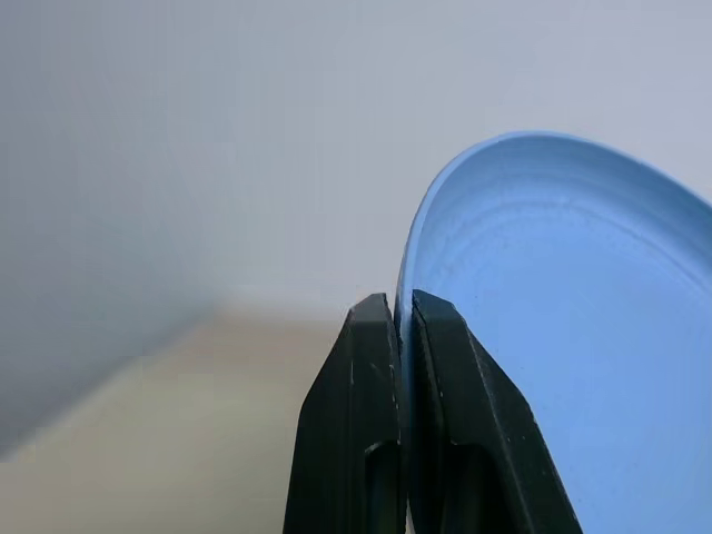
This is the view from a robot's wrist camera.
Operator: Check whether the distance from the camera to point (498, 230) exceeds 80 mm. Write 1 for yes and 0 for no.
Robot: 1
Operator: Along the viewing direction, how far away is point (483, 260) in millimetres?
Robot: 140
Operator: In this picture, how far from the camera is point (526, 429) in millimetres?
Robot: 62
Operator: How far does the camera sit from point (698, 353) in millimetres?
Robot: 160
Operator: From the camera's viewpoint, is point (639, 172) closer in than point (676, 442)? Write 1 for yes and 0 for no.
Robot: 0
